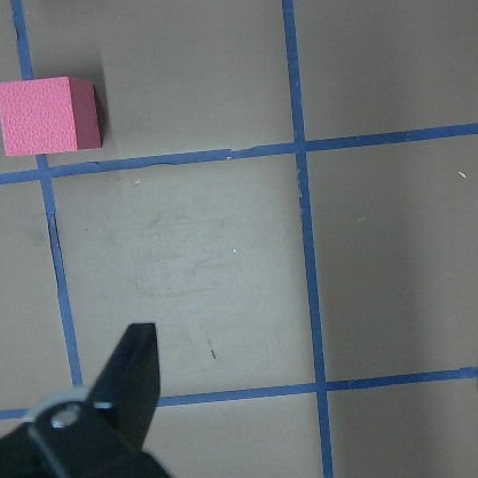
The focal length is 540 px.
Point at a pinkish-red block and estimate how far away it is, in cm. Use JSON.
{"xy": [47, 114], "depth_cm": 43.2}
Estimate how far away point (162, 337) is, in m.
0.525
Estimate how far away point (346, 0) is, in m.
0.475
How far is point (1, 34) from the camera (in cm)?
48.1
